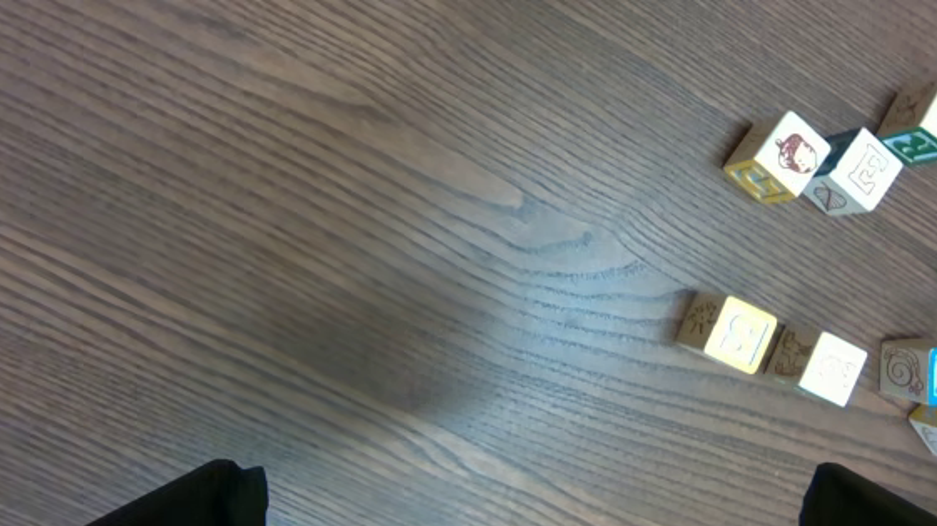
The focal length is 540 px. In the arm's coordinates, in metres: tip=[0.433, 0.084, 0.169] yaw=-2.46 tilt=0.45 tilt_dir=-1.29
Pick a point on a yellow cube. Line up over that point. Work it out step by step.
Yellow cube: at (729, 328)
Spot straight below the gripper: (446, 353)
Gap right in the picture ≈ 0.134 m
Gap up in the picture ≈ 0.014 m
Picture right, in the arm's axes = (cos(yaw), sin(yaw)) = (cos(-2.46), sin(-2.46)) = (-0.777, -0.630)
Picture up, in the arm's axes = (-sin(yaw), cos(yaw)) = (0.630, -0.777)
Move = gap right × picture right + gap up × picture up = 0.134 × (-0.777, -0.630) + 0.014 × (0.630, -0.777) = (-0.095, -0.095) m
Target = tip + move = (0.433, 0.084) + (-0.095, -0.095) = (0.338, -0.011) m
Length of the move = √((-0.095)² + (-0.095)²) = 0.134 m
Lined up before moving (within 0.02 m)? 0.134 ≥ 0.02, so no
